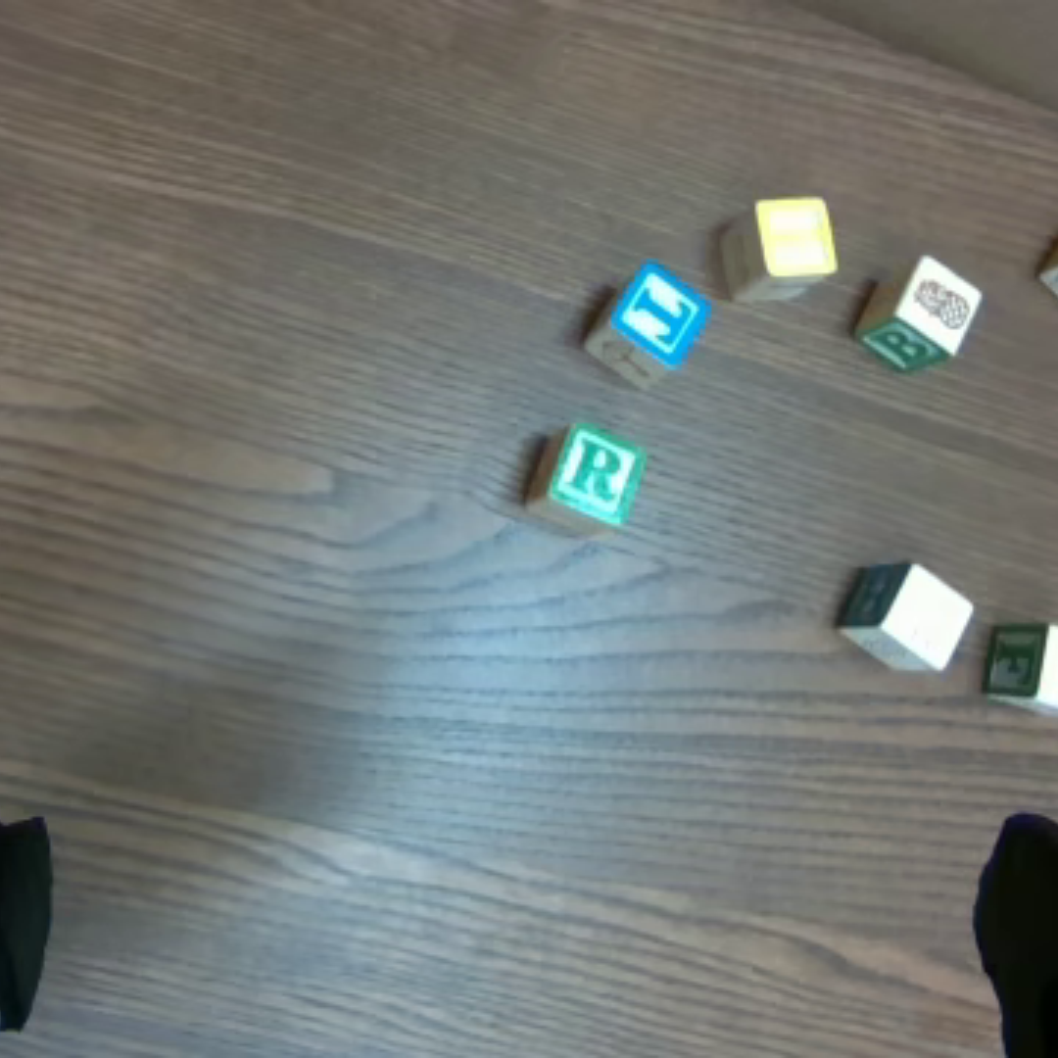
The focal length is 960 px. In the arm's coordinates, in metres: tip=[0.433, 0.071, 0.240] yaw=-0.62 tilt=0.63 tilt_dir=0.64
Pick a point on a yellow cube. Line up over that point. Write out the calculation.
Yellow cube: at (794, 242)
Going straight down, the gripper lands at: (308, 723)
Offset right in the picture ≈ 0.173 m
Offset up in the picture ≈ 0.183 m
Picture right, in the arm's axes = (cos(yaw), sin(yaw)) = (cos(-0.62), sin(-0.62)) = (0.814, -0.581)
Picture up, in the arm's axes = (-sin(yaw), cos(yaw)) = (0.581, 0.814)
Move = offset right · picture right + offset up · picture up = 0.173 · (0.814, -0.581) + 0.183 · (0.581, 0.814) = (0.247, 0.048) m
New position = tip + move = (0.433, 0.071) + (0.247, 0.048) = (0.680, 0.119) m
Length of the move = √(0.247² + 0.048²) = 0.252 m
Lined up before moving (within 0.02 m)? 0.252 ≥ 0.02, so no
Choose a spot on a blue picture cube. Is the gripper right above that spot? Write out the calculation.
Blue picture cube: at (650, 312)
Going straight down, the gripper lands at: (308, 723)
Offset right in the picture ≈ 0.114 m
Offset up in the picture ≈ 0.148 m
Picture right, in the arm's axes = (cos(yaw), sin(yaw)) = (cos(-0.62), sin(-0.62)) = (0.814, -0.581)
Picture up, in the arm's axes = (-sin(yaw), cos(yaw)) = (0.581, 0.814)
Move = offset right · picture right + offset up · picture up = 0.114 · (0.814, -0.581) + 0.148 · (0.581, 0.814) = (0.179, 0.054) m
New position = tip + move = (0.433, 0.071) + (0.179, 0.054) = (0.612, 0.125) m
Length of the move = √(0.179² + 0.054²) = 0.187 m
Lined up (within 0.02 m)? 0.187 ≥ 0.02, so no
